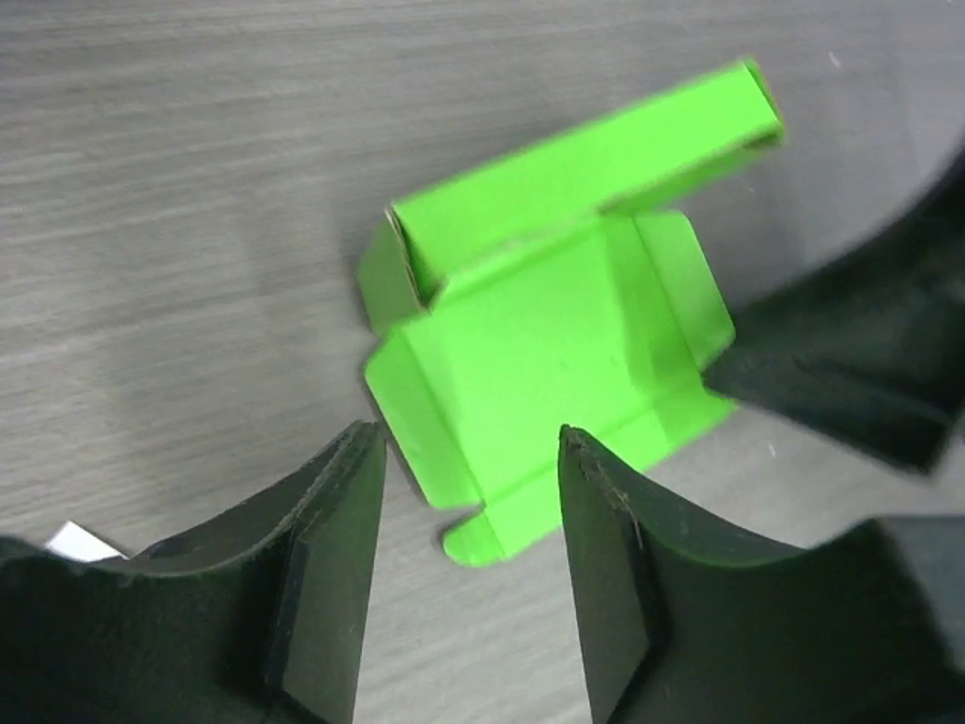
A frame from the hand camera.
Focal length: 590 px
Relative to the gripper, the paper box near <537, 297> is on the right.
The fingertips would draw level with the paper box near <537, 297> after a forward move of 0.097m.
